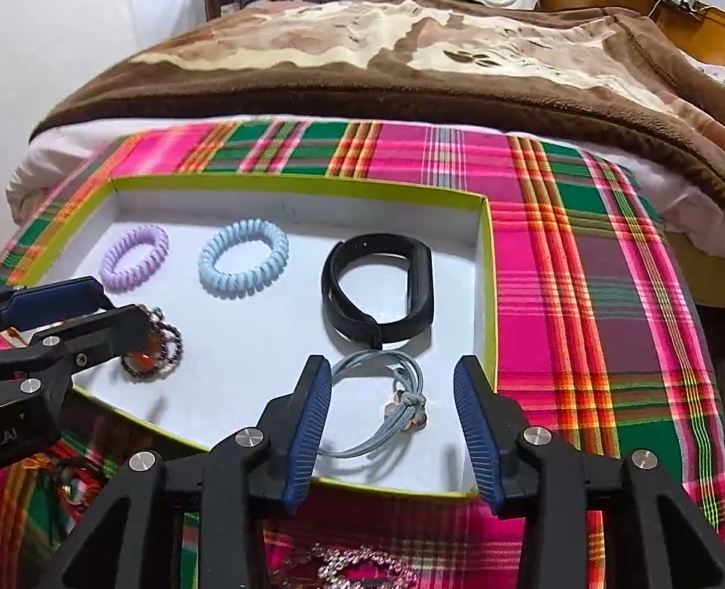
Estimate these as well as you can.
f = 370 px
Out of the point at (214, 289) and the point at (519, 192), closest to the camera is the point at (214, 289).
Out of the point at (273, 116) and the point at (377, 531), closest to the camera is the point at (377, 531).
Out of the point at (574, 26) and the point at (235, 425), closest to the camera is the point at (235, 425).
